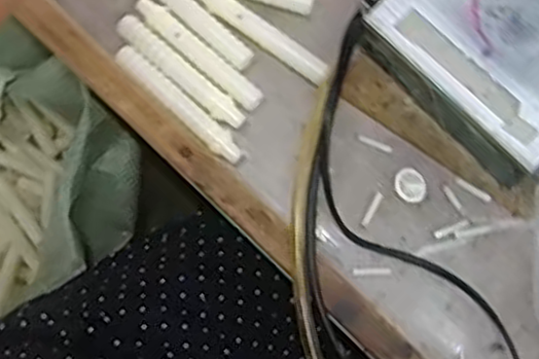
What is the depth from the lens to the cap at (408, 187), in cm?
43.1
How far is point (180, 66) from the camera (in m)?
0.435
